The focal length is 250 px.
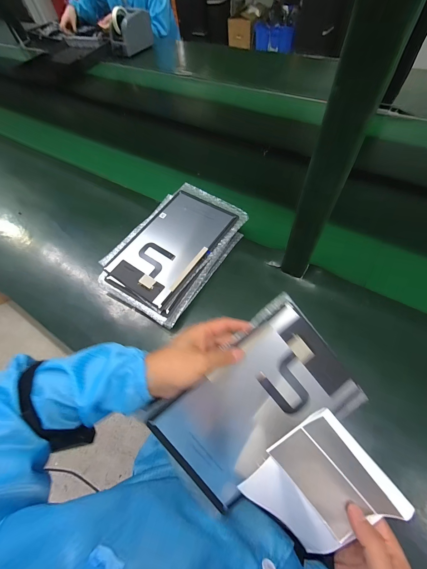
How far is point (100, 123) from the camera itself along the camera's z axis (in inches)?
49.96

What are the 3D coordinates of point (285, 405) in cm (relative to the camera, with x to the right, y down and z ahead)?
(9.7, 16.3, 33.5)

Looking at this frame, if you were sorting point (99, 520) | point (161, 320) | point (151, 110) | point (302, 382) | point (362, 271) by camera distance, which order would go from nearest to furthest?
point (99, 520) < point (302, 382) < point (161, 320) < point (362, 271) < point (151, 110)

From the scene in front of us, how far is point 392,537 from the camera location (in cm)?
25.6

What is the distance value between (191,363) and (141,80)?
1.439 m

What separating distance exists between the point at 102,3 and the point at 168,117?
645 mm

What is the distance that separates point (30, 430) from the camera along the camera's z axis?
277 millimetres

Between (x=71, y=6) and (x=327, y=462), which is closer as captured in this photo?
(x=327, y=462)

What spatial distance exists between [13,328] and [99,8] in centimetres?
185.0

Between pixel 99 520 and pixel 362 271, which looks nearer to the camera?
pixel 99 520

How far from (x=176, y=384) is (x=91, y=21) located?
6.648 ft

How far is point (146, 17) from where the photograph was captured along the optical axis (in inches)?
44.95

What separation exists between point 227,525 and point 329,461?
0.184 m

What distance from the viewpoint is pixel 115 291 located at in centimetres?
49.4

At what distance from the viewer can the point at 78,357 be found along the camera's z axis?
308mm

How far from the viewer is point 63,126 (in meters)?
1.290

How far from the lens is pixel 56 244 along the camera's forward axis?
61.7 centimetres

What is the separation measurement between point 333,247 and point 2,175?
3.274 feet

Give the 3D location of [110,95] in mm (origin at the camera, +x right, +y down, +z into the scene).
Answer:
(-578, -1062, 1393)

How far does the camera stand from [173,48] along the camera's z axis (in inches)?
59.18

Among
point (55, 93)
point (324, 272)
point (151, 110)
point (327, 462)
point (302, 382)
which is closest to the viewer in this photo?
point (327, 462)

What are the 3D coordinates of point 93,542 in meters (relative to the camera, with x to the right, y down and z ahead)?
(-0.105, 0.224, 0.216)

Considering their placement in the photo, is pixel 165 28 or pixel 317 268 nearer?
pixel 317 268
